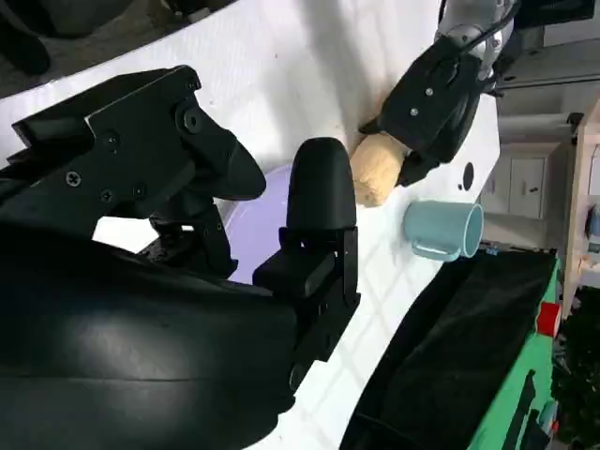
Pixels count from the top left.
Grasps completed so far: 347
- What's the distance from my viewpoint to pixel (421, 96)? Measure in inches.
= 12.6
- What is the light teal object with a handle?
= A mug
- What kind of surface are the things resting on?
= A white tabletop
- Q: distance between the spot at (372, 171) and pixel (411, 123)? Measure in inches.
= 2.8
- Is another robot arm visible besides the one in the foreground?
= Yes, there is.
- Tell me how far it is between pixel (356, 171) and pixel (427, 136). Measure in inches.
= 3.4
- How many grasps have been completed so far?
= So far, 347 grasps have been completed.
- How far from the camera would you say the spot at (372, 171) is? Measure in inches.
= 15.0
